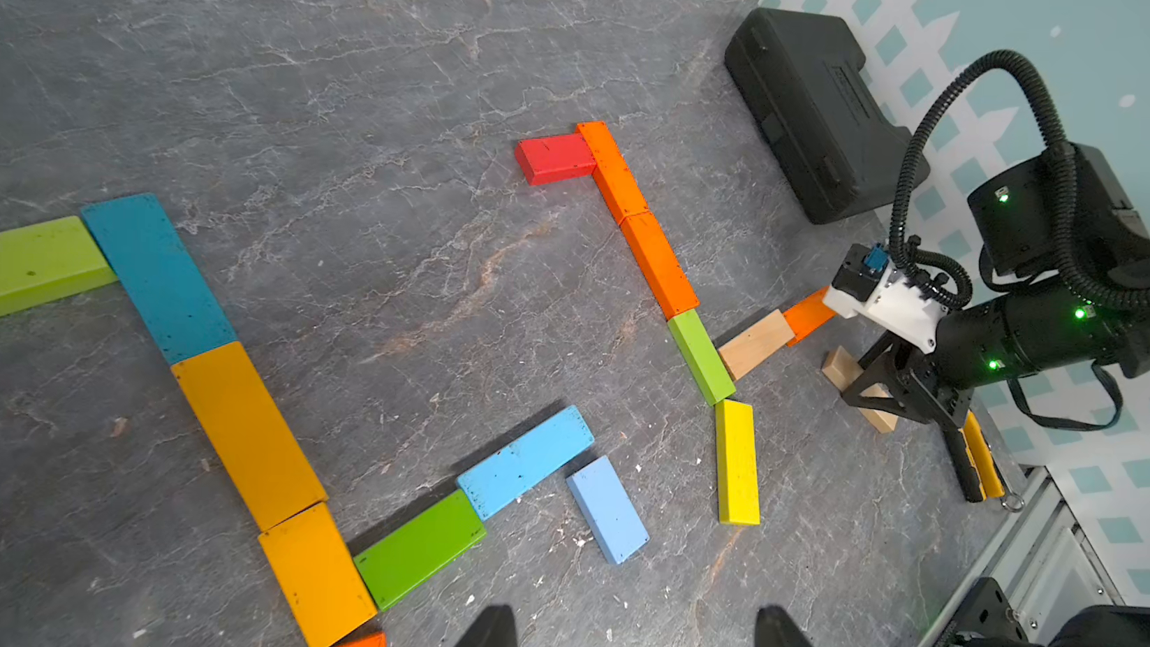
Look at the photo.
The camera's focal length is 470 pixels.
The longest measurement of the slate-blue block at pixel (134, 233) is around 8.9 cm.
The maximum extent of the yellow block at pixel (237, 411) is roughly 9.0 cm.
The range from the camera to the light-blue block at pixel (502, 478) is 28.0 cm.
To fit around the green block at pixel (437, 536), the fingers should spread 2.9 cm.
